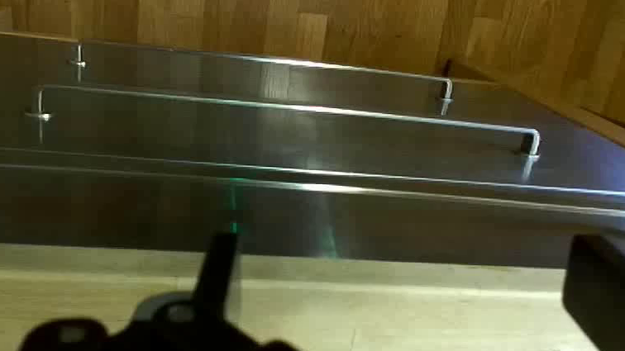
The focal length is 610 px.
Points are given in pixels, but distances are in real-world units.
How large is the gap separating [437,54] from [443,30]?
48mm

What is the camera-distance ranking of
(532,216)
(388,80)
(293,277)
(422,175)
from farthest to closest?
(388,80) > (422,175) > (532,216) > (293,277)

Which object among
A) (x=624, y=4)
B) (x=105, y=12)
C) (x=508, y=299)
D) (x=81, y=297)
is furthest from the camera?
(x=624, y=4)

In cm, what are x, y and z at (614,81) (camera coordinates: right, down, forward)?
(63.4, -19.8, 131.3)

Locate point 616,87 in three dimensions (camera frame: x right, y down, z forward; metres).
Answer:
(0.641, -0.185, 1.319)

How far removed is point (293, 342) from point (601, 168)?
1.527ft

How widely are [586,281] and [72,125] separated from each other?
46.4 cm

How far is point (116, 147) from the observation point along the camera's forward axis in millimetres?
477

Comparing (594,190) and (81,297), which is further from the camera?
(594,190)

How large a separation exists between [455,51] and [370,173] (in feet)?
2.590

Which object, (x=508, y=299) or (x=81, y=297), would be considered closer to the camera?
(x=81, y=297)

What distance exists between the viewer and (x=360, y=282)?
286mm

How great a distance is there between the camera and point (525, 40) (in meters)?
1.242

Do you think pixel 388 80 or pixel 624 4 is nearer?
pixel 388 80

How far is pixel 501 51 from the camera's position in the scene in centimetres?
123.9

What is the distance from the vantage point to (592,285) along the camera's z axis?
0.486 feet

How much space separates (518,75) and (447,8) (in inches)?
8.53

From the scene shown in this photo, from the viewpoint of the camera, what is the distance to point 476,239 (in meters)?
0.406

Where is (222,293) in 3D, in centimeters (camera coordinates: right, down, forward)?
(-1.9, 2.5, 12.5)

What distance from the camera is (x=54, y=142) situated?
477 millimetres

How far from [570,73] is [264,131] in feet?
3.065

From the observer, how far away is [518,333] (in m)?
0.311

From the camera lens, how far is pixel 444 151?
1.966 ft
